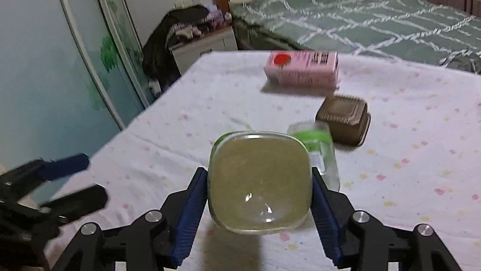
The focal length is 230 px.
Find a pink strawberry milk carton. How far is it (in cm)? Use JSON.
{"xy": [298, 69], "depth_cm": 35.1}
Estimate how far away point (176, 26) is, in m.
1.76
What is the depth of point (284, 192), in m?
0.10
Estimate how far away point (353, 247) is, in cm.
6.2
